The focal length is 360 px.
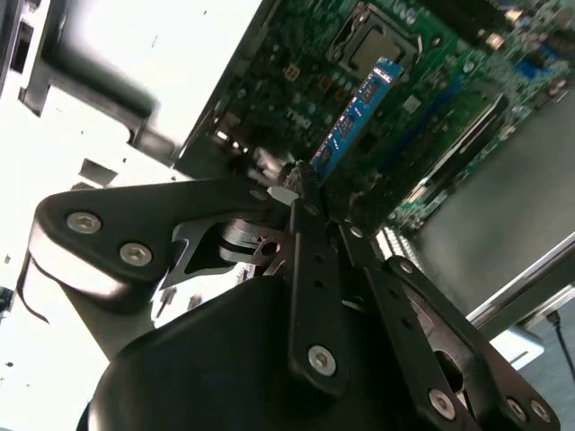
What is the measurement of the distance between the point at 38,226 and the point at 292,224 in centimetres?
7.0

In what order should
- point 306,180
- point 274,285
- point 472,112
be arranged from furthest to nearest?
point 472,112, point 306,180, point 274,285

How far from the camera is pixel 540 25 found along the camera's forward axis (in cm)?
29.9

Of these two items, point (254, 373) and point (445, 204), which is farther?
point (445, 204)

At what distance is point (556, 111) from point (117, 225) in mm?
375

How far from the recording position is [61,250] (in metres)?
0.069

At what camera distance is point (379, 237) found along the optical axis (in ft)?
1.157

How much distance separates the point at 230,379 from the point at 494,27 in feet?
1.121

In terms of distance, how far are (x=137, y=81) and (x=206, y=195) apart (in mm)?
119

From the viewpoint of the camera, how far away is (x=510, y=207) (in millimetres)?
310

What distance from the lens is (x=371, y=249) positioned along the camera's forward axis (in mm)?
126

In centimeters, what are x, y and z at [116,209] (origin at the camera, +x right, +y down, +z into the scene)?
(-4.0, -0.1, 8.3)

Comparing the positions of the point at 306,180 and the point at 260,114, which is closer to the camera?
the point at 306,180

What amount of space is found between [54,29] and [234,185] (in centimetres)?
13.7

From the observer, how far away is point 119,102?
7.48 inches

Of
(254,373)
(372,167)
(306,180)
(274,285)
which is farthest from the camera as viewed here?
(372,167)

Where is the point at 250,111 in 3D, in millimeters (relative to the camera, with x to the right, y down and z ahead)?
(-34, -96, 338)

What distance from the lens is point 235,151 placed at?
293 millimetres

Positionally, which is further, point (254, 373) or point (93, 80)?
point (93, 80)

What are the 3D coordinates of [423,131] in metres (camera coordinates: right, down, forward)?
(0.125, -0.074, 0.323)

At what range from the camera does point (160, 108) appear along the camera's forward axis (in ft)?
0.642

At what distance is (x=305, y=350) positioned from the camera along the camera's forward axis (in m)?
0.066
